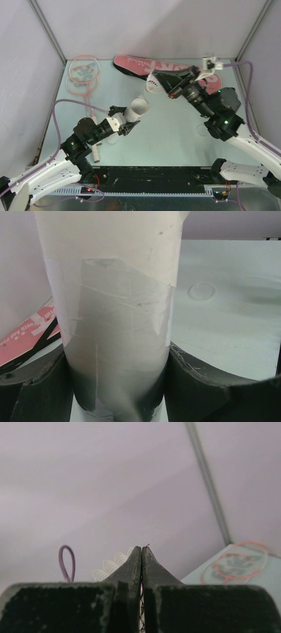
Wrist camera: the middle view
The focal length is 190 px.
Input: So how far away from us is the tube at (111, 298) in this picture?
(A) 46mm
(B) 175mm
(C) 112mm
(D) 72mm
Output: D
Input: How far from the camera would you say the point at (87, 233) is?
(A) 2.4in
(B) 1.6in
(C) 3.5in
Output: A
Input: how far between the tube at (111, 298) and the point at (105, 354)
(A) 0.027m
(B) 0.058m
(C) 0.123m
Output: A
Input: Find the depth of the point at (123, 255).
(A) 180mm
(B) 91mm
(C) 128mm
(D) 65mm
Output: D
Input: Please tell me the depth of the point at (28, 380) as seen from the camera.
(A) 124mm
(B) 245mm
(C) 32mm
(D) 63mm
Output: D
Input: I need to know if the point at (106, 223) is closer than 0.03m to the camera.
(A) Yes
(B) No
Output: B
